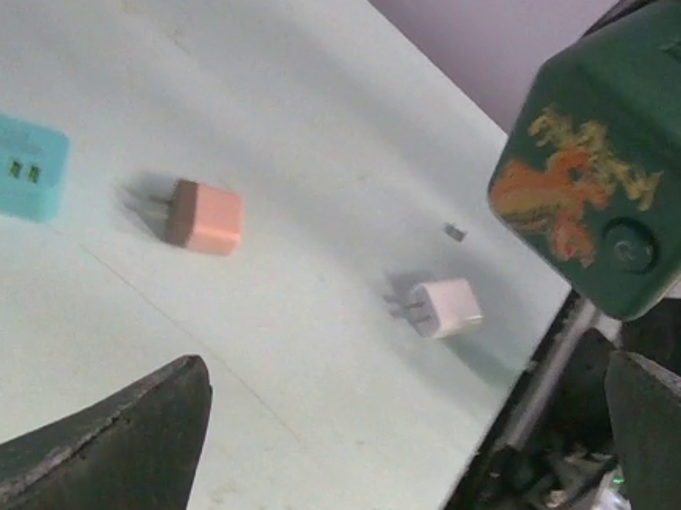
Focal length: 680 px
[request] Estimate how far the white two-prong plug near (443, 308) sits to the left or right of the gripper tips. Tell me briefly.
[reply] My estimate is 23 millimeters right.
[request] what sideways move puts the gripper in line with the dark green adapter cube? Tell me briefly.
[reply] It comes to 56 millimeters right.
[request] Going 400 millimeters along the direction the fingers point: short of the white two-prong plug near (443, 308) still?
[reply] no
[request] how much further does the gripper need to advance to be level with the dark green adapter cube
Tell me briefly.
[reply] Roughly 38 millimeters.
